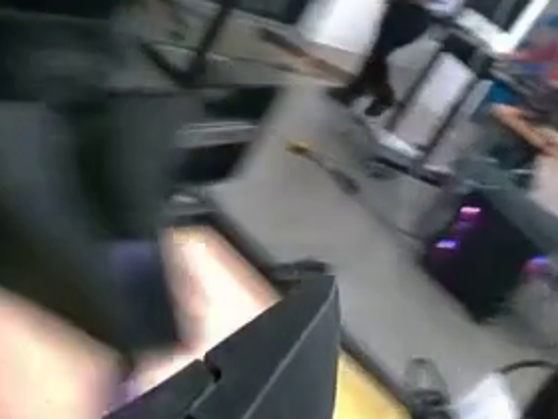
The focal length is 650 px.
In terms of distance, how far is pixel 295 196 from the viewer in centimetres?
306.2

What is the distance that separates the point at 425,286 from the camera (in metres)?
2.953

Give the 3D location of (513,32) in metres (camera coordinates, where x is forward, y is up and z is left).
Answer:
(3.433, 0.997, -1.317)

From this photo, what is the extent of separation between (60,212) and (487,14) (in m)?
3.612

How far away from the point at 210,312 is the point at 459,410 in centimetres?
24.1

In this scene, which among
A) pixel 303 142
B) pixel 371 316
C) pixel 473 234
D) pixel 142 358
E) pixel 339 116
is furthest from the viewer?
pixel 339 116

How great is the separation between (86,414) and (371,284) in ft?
7.612

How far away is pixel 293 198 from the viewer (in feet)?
9.934

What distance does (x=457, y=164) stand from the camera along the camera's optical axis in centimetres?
324.0

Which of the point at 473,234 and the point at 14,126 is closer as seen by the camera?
the point at 14,126

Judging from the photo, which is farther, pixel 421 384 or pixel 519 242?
pixel 519 242

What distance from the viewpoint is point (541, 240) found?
260.6cm

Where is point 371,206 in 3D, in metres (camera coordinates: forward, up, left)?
(3.427, 0.016, -0.504)

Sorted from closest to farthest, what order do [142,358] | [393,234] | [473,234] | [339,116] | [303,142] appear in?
[142,358] < [473,234] < [393,234] < [303,142] < [339,116]

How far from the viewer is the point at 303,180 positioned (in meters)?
3.256

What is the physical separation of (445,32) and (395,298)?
66.42 inches

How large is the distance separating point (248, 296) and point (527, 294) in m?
2.910

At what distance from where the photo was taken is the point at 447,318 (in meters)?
2.797

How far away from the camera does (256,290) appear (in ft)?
2.235

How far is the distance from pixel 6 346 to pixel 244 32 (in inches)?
162.02

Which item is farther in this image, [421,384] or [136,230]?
[421,384]

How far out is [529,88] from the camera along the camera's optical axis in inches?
131.29

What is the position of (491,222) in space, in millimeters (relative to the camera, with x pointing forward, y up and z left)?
(2840, -62, -973)
